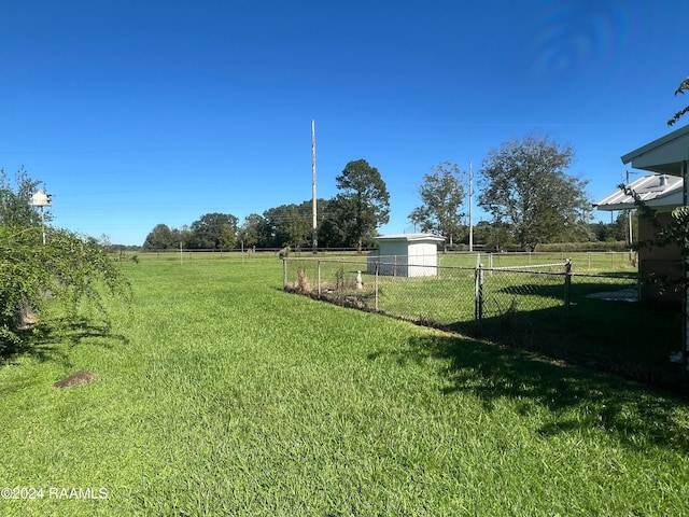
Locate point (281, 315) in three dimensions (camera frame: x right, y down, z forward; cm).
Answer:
(-136, 122, 891)

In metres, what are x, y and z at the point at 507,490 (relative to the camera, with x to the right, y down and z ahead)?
(1.00, 1.42, 2.53)

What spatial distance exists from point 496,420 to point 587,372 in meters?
2.00

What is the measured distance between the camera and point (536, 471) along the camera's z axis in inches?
107

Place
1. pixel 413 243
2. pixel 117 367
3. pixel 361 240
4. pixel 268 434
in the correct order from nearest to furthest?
pixel 268 434, pixel 117 367, pixel 413 243, pixel 361 240

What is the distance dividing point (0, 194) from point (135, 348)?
11919 mm

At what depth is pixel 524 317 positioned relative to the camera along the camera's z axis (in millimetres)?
7828

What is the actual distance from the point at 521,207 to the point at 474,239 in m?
17.1

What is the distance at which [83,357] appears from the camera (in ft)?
19.4

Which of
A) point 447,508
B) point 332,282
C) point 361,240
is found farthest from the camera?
point 361,240

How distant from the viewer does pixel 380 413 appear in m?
3.72

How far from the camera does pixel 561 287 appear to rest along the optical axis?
13.8 metres

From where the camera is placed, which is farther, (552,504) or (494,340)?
(494,340)

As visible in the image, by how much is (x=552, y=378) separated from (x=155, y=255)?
44400 mm

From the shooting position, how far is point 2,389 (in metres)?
4.62

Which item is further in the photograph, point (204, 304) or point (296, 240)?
point (296, 240)

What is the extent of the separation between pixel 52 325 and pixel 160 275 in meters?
14.4

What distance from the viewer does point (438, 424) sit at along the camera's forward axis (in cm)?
343

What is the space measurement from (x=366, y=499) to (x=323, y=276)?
14.3m

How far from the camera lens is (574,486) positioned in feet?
8.38

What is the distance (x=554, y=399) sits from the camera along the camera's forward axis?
388 centimetres

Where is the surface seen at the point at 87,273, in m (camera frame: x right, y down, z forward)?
(-3.20, 0.18, 5.14)

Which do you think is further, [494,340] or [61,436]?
[494,340]
